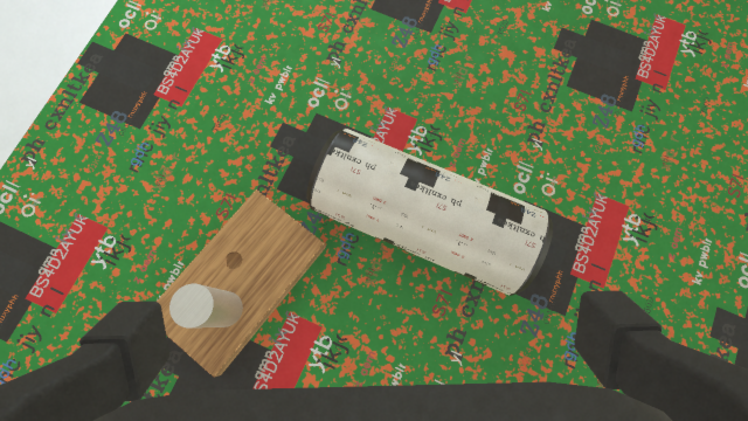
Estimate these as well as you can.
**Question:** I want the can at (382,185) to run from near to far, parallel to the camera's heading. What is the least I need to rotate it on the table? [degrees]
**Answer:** 70

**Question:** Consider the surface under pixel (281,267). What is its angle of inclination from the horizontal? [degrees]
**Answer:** 0

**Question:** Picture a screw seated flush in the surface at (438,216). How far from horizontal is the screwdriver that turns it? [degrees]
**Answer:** 73

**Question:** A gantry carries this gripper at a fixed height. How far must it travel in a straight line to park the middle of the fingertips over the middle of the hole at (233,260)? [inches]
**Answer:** 4

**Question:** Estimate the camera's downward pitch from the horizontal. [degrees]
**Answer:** 76

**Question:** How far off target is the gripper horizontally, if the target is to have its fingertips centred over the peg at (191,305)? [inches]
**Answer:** 3

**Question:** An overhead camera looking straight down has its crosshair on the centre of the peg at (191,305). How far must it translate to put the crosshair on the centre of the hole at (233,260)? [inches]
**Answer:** 1

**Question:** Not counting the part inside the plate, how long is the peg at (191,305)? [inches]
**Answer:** 2

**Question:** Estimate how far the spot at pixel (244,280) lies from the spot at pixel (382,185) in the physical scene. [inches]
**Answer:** 4

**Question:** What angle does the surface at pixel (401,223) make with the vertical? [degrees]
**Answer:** 47

